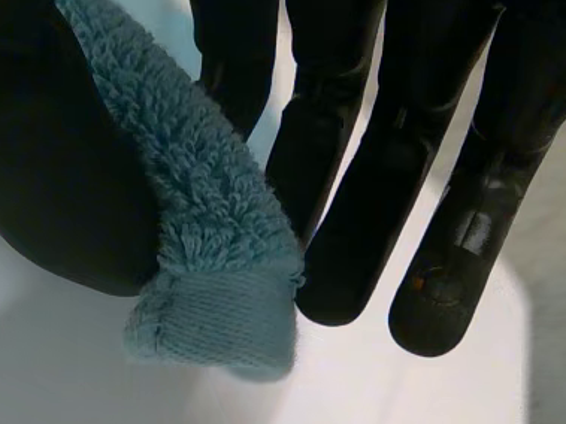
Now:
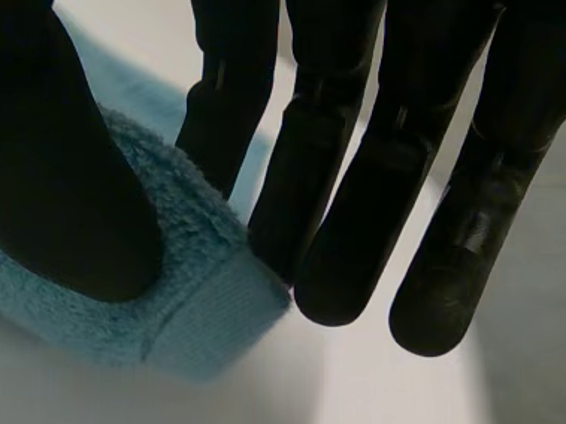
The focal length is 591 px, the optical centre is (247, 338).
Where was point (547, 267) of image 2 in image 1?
out of view
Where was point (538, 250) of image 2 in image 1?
out of view
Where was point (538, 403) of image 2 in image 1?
out of view
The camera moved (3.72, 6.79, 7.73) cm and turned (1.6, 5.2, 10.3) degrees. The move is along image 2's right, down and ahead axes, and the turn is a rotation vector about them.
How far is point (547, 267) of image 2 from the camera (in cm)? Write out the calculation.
Same point in image 1: out of view, so can't triangulate
Depth ≈ 62.8 cm
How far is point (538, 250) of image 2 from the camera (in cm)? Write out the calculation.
Same point in image 1: out of view, so can't triangulate
Depth ≈ 61.9 cm
